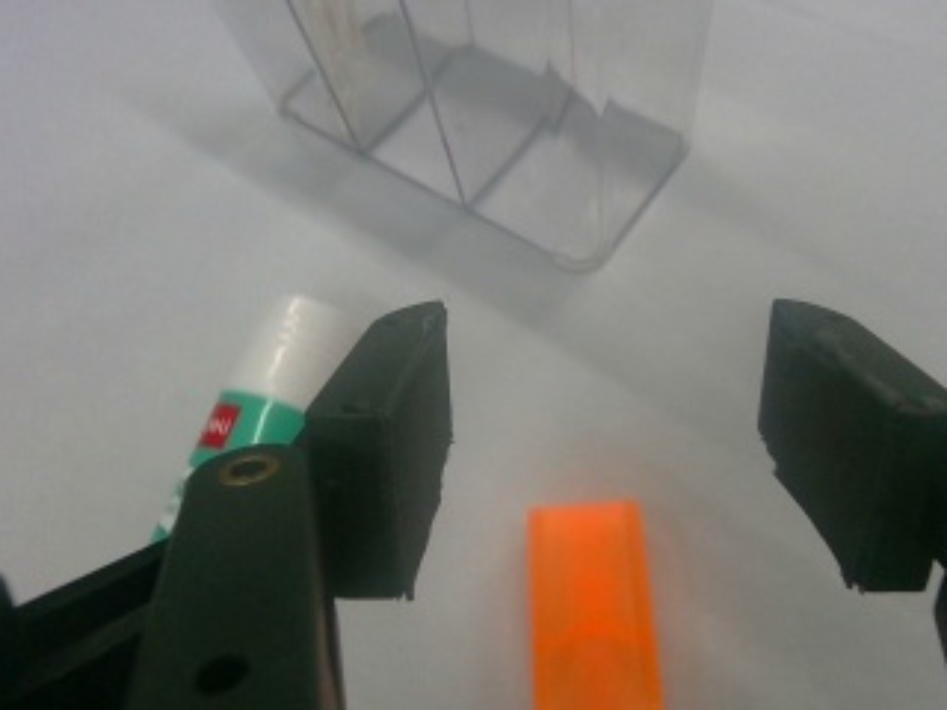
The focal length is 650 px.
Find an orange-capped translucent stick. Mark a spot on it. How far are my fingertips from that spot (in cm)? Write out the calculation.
Where the fingertips would meet: at (612, 392), depth ≈ 11.2 cm
Orange-capped translucent stick: at (596, 652), depth ≈ 12.3 cm
Forward = object depth - fingertip depth = 12.3 - 11.2 = 1.1 cm
Right of the fingertips ≈ -0.2 cm
Down from the fingertips ≈ 5.0 cm
Distance = sqrt(forward^2 + right^2 + down^2) = sqrt(1.1^2 + (-0.2)^2 + 5.0^2) = 5.1 cm
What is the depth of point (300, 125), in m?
0.209
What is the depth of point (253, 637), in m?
0.049
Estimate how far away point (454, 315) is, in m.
0.174
